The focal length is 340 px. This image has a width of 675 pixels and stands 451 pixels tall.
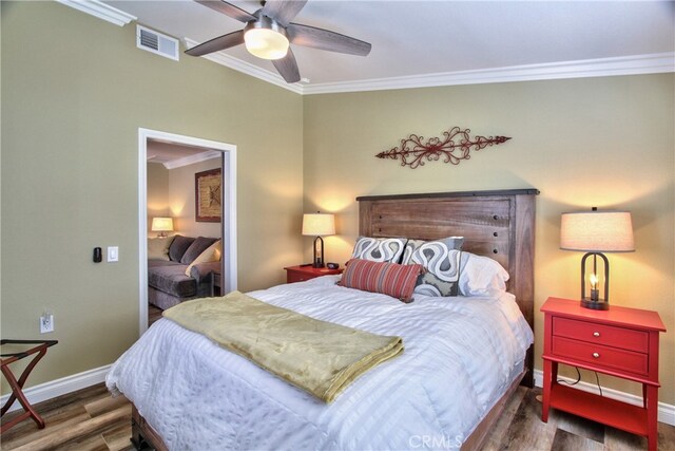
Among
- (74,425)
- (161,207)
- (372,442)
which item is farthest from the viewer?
(161,207)

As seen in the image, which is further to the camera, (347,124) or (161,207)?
(161,207)

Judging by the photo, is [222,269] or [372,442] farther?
[222,269]

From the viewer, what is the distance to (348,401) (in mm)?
1125

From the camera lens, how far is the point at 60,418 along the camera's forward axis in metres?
2.20

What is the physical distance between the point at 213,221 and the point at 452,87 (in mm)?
4293

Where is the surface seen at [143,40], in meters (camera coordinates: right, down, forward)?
(-1.57, -1.50, 2.77)

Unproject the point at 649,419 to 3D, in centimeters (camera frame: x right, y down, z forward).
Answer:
(175, 109, 192)

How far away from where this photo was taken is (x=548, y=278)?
106 inches

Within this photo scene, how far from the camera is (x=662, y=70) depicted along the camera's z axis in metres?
2.35

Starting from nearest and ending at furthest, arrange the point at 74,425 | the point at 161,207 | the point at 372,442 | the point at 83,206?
the point at 372,442
the point at 74,425
the point at 83,206
the point at 161,207

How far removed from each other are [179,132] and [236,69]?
0.92 m

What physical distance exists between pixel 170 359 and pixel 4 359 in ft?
3.63

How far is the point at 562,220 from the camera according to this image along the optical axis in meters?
2.33

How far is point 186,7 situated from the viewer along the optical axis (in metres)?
2.43

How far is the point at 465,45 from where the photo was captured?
8.52 ft

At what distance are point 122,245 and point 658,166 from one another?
397cm

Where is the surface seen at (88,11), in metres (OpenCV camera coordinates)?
(-1.82, -1.56, 2.49)

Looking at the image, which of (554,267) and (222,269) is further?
(222,269)

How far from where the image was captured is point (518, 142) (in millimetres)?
2816

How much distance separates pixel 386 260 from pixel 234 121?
2.06 meters

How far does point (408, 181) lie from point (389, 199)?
0.25m

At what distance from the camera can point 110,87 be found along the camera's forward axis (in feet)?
8.62
